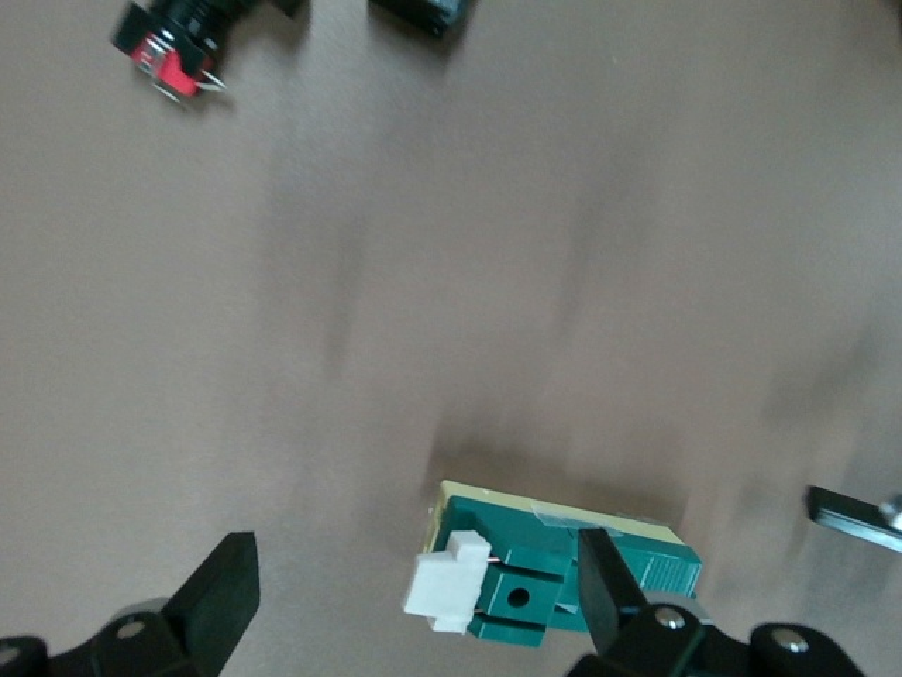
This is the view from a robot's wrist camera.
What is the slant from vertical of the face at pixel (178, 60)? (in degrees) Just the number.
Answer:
67
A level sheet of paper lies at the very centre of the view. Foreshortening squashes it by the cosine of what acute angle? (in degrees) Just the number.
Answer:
14
